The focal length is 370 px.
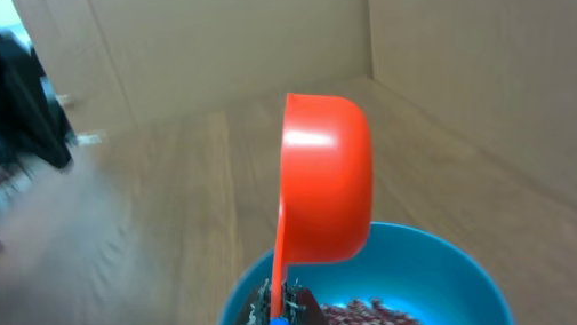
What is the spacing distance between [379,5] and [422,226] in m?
0.537

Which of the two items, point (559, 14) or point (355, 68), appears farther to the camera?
point (355, 68)

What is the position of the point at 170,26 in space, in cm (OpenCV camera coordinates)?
(-28.0, -32.3, 88.9)

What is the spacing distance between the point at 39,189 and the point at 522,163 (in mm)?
863

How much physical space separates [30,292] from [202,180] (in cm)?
28.5

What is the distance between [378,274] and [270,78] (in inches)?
29.89

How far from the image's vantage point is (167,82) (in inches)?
37.00

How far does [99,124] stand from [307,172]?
38.95 inches

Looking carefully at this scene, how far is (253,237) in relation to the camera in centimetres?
47.2

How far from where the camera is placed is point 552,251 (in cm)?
35.6

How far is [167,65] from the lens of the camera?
3.030ft

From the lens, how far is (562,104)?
15.33 inches

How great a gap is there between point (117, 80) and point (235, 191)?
1.767ft

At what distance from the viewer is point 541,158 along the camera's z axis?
0.439 metres

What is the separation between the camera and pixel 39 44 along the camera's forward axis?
0.868 metres

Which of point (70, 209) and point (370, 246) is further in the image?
point (70, 209)

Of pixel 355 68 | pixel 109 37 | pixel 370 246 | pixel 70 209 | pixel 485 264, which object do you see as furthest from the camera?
pixel 355 68

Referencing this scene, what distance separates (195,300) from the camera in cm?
39.4

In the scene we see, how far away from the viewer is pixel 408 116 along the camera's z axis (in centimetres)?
70.6

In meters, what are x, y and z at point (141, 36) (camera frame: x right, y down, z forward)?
(-0.351, -0.301, 0.888)

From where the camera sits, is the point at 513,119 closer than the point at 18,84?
No

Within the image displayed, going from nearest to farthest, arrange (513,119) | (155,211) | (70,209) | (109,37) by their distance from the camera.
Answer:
(513,119) < (155,211) < (70,209) < (109,37)

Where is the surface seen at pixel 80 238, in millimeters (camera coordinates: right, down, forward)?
(-313, 115, 556)
